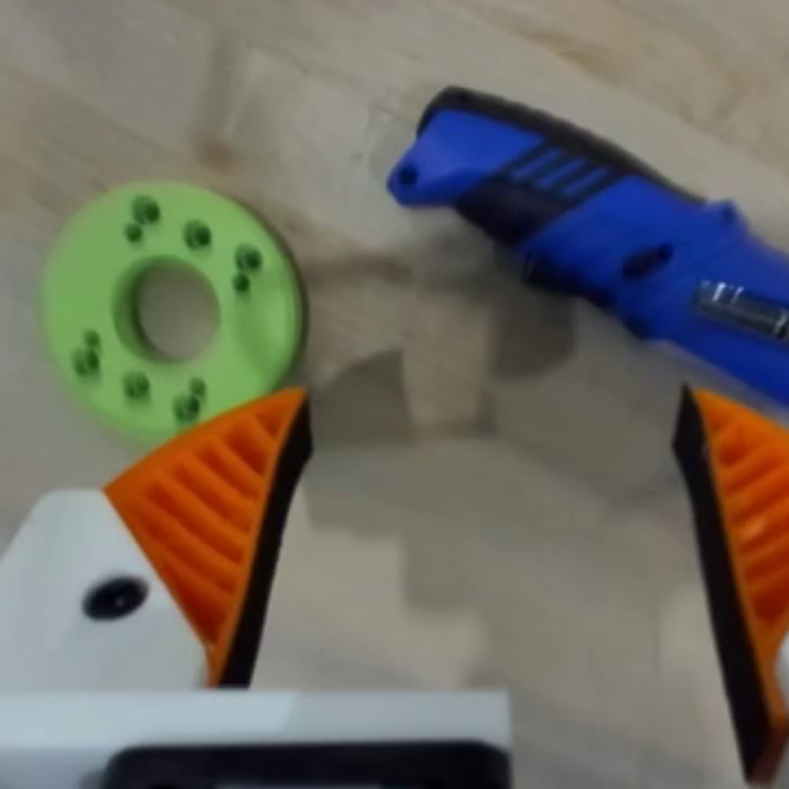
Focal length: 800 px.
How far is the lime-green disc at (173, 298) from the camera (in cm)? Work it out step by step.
Real size ≈ 8.8 cm
Edge pixels: (52, 354), (284, 248)
Apparent size = √((284 - 52)² + (354 - 248)²) = 255 px
Distance from the camera = focal length · real size / apparent size = 800 · 8.8 / 255 = 27.6 cm
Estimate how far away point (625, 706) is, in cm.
31.4
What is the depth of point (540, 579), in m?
0.307
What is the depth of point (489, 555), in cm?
30.6
